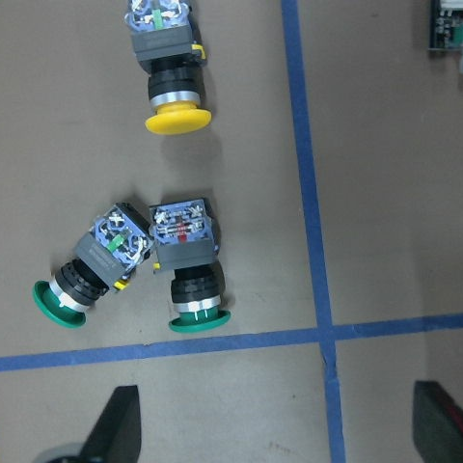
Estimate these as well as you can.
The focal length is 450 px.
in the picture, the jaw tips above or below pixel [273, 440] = above
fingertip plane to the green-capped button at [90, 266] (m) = 0.106
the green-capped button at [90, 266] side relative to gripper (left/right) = left
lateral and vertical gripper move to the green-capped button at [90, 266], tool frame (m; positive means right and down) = (-0.100, -0.026)
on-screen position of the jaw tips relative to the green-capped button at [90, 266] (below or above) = below
